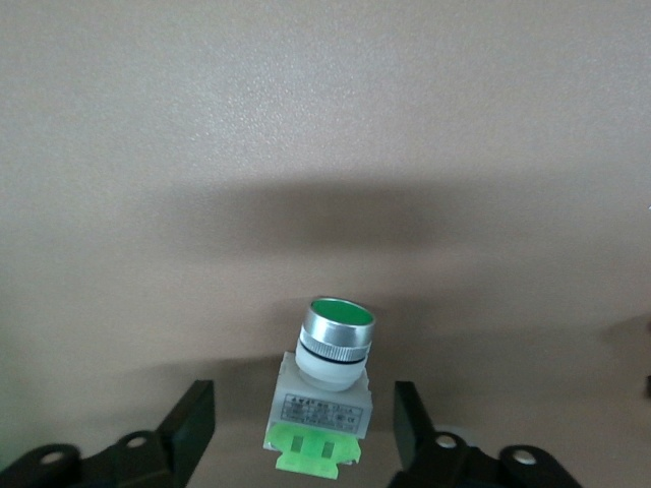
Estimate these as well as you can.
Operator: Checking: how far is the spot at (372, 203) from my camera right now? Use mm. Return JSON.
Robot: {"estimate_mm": 158}
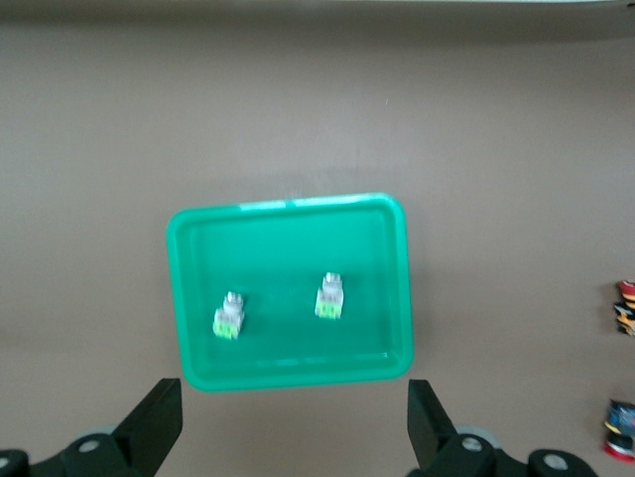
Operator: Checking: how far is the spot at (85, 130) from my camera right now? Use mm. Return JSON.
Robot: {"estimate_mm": 553}
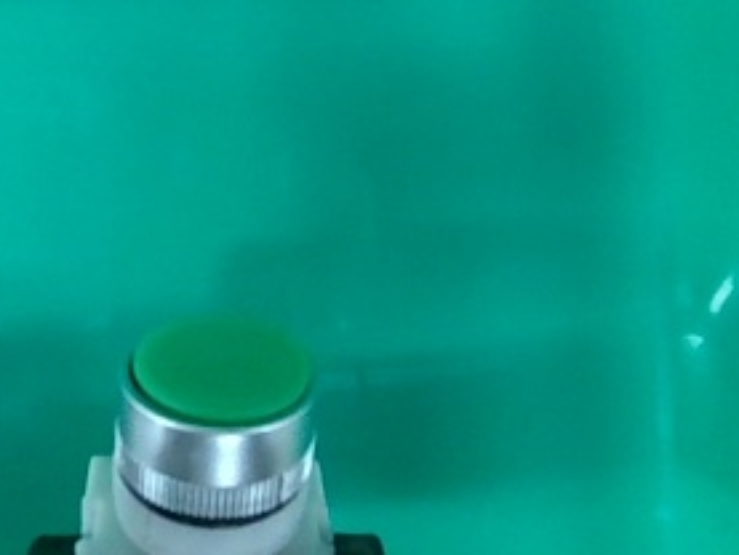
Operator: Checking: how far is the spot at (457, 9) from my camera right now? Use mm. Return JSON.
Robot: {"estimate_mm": 167}
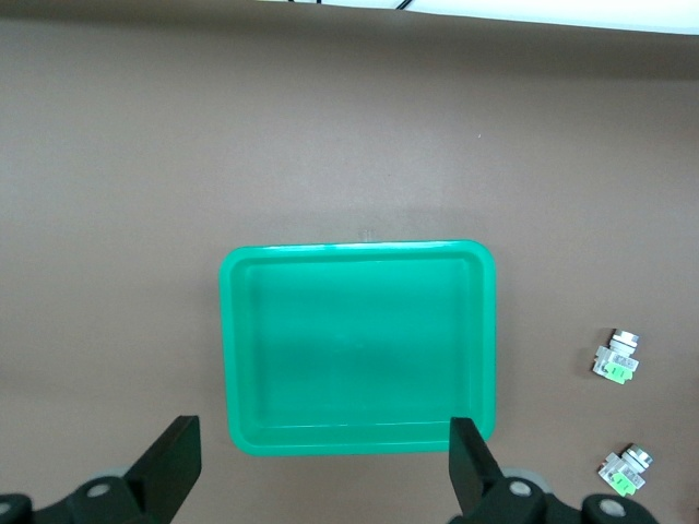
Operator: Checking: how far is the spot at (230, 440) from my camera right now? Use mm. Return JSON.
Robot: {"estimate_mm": 559}
